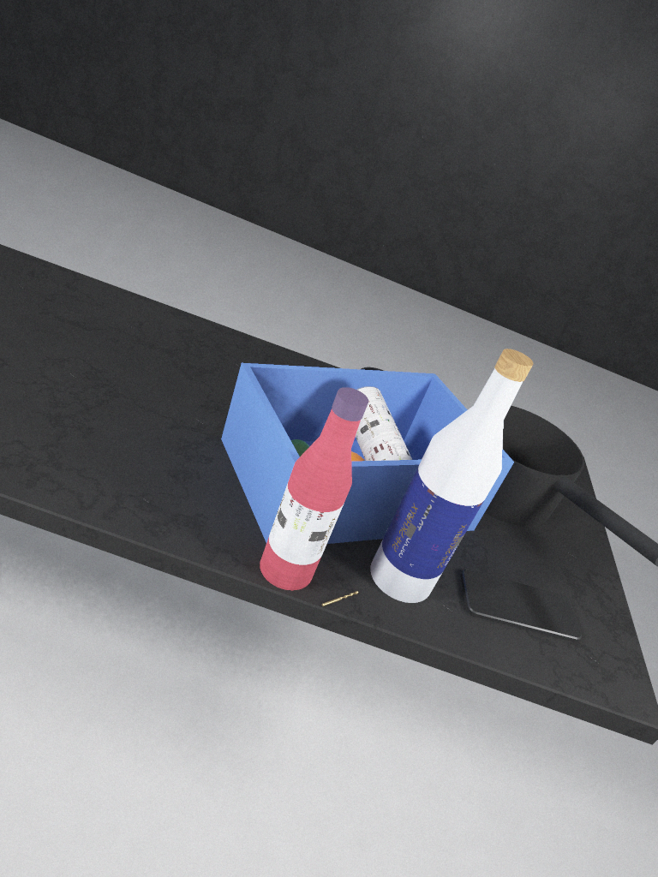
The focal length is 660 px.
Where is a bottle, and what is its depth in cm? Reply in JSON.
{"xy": [314, 497], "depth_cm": 62.4}
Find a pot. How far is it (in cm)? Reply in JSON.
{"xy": [544, 491], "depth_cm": 88.5}
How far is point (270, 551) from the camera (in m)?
0.685
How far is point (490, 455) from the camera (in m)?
0.632
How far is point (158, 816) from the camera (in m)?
1.219
